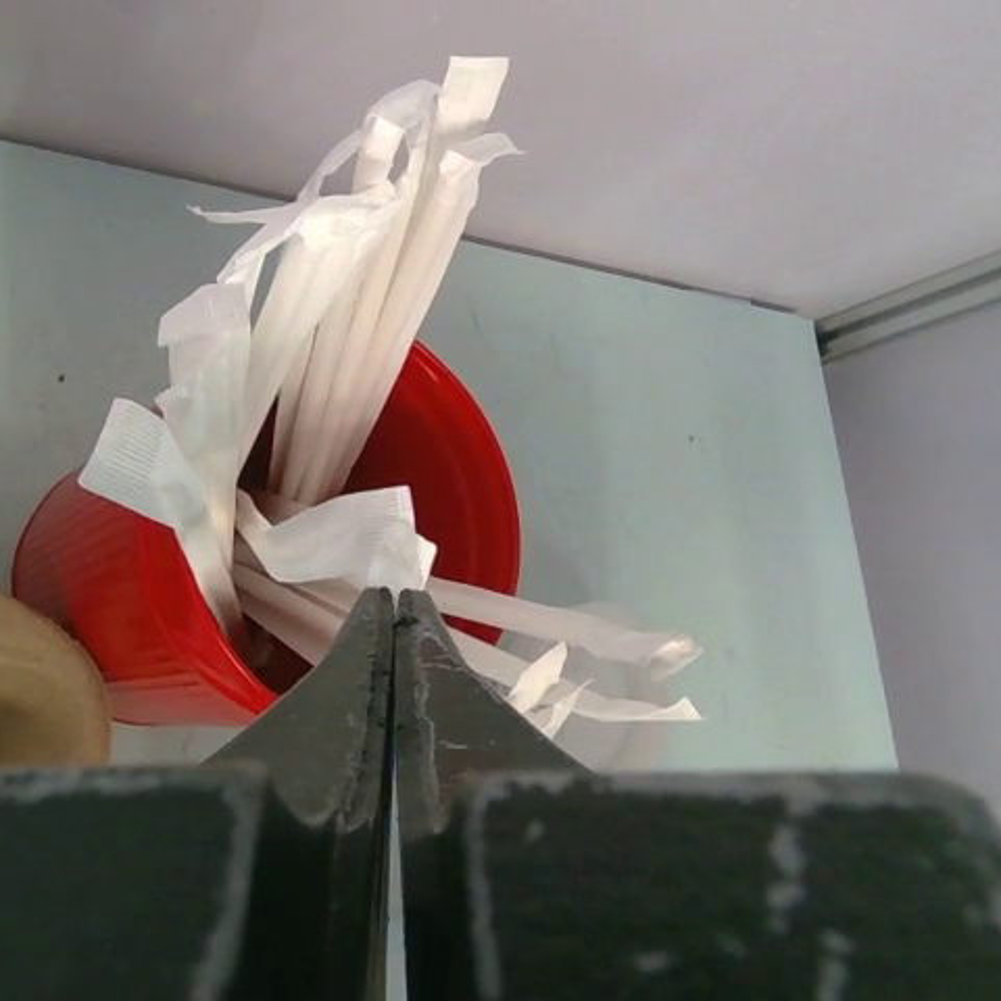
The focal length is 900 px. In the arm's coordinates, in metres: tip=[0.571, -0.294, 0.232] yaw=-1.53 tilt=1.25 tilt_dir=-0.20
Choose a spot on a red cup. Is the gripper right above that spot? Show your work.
Red cup: pixel (103, 574)
Where the gripper would land: (217, 656)
Error right in the image: about -0.015 m
Error up in the image: about 0.026 m
Image right, in the arm's axes = (cos(yaw), sin(yaw)) = (cos(-1.53), sin(-1.53)) = (0.041, -0.999)
Image up, in the arm's axes = (-sin(yaw), cos(yaw)) = (0.999, 0.041)
Move = error right * image right + error up * image up = -0.015 * (0.041, -0.999) + 0.026 * (0.999, 0.041) = (0.025, 0.016) m
Target = tip + move = (0.571, -0.294) + (0.025, 0.016) = (0.596, -0.278) m
Distance to move = sqrt(0.025^2 + 0.016^2) = 0.030 m
Lined up (within 0.02 m)? 0.030 >= 0.02, so no
